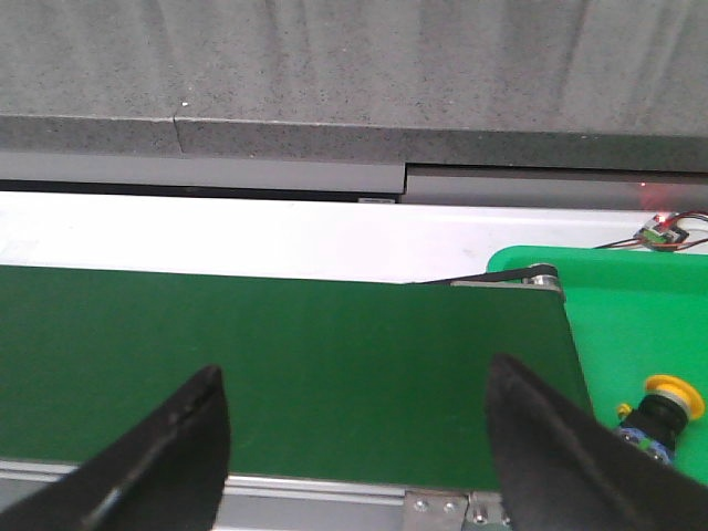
The depth of pixel (633, 229) is 53.9 cm.
The depth of pixel (128, 322) is 36.8 cm.
The depth of pixel (427, 482) is 28.8 cm.
The depth of pixel (299, 501) is 30.4 cm.
The depth of pixel (409, 99) is 54.3 cm.
The depth of pixel (502, 126) is 50.4 cm.
